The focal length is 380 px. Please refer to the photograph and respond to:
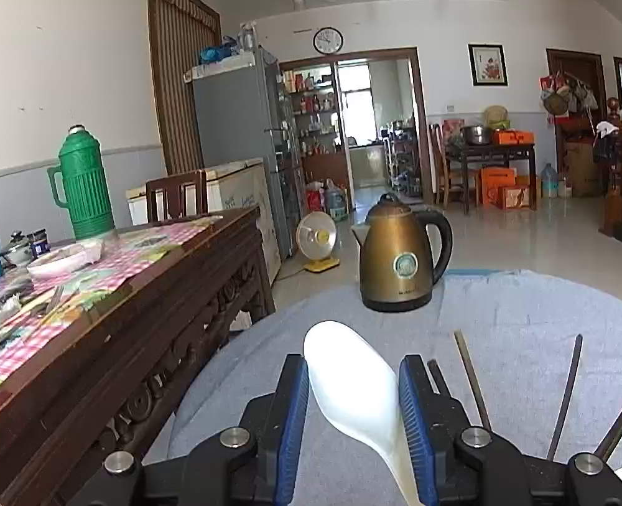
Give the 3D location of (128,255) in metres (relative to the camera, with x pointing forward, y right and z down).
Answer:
(0.731, -0.380, 0.002)

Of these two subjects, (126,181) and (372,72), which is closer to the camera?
(126,181)

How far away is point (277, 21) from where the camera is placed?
4.218 m

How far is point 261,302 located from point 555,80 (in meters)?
5.036

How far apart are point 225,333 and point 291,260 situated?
237.5 cm

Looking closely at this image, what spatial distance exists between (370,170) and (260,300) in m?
4.238

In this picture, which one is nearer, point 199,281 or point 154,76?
point 199,281

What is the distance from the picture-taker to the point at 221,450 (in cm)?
7.3

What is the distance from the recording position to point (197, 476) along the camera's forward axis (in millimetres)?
64

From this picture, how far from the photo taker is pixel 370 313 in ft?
2.550

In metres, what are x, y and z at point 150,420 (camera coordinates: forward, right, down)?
(0.495, -0.245, 0.244)

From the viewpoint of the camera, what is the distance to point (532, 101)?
411.4cm

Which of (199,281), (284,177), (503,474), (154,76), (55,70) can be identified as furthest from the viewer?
(284,177)

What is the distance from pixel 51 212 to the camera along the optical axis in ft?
4.610

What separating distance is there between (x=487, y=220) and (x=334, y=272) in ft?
6.119

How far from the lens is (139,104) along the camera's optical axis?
2.179 meters

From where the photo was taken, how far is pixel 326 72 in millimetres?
4482
